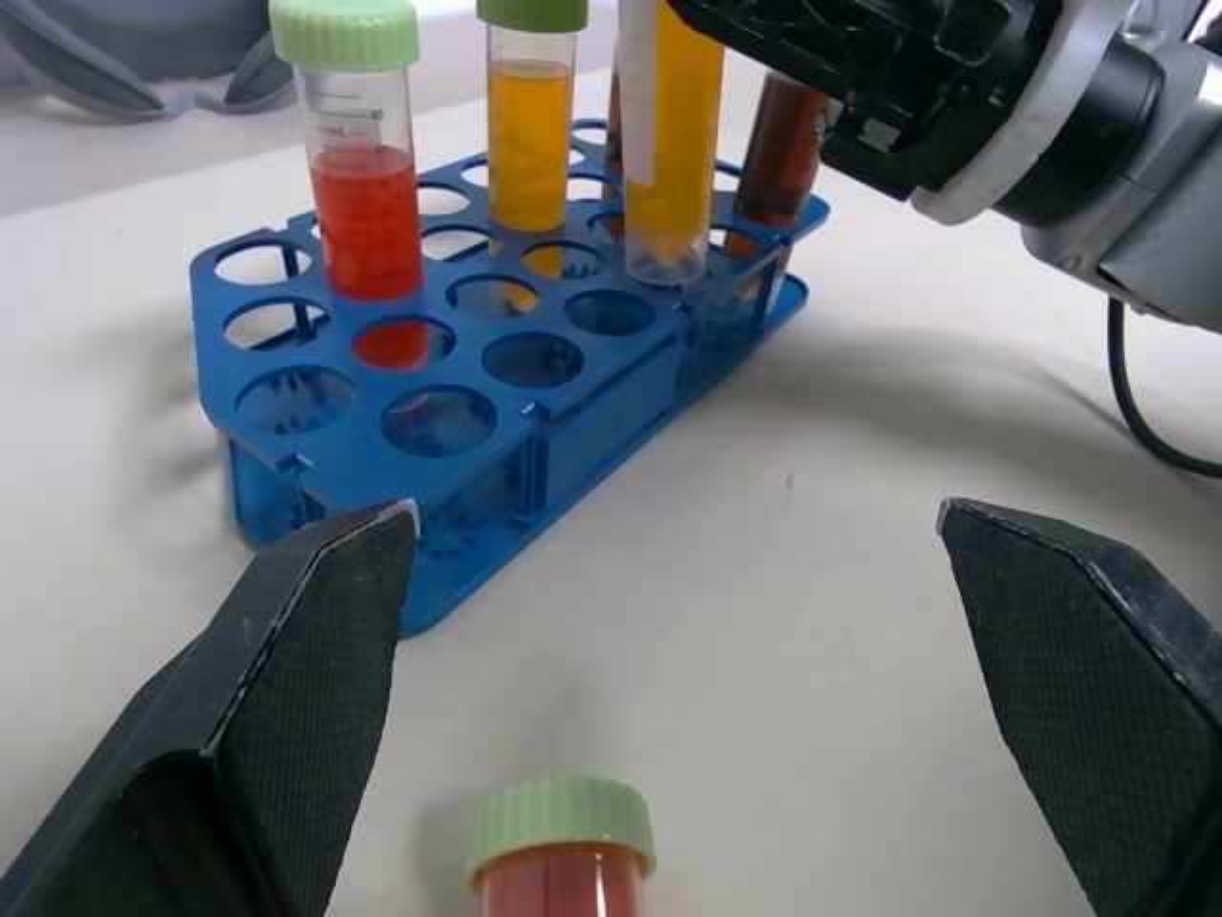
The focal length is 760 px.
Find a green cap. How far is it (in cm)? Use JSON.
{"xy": [554, 810], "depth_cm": 13.1}
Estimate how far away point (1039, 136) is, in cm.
17.3
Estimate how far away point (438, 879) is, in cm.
14.5
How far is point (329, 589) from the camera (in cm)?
7.5
